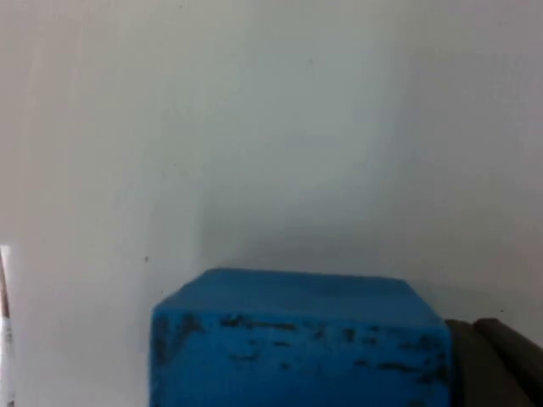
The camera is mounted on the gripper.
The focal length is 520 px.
Point [356, 132] is at a depth of 130 millimetres.
Point [506, 251] is at a depth of 127 millimetres.
The blue cube near [297, 338] is at a depth of 81 millimetres.
